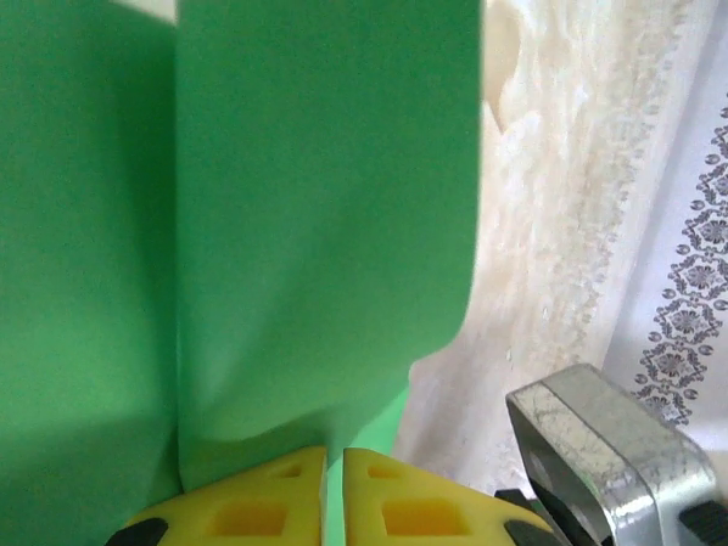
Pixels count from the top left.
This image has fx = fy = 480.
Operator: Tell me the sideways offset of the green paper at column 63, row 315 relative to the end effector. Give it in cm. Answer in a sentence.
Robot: The off-center distance of the green paper at column 63, row 315 from the gripper centerline is 2.9 cm to the left.
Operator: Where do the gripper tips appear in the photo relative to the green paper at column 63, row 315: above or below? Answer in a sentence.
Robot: In the photo, the gripper tips are below the green paper at column 63, row 315.
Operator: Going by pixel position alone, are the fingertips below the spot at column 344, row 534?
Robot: No.
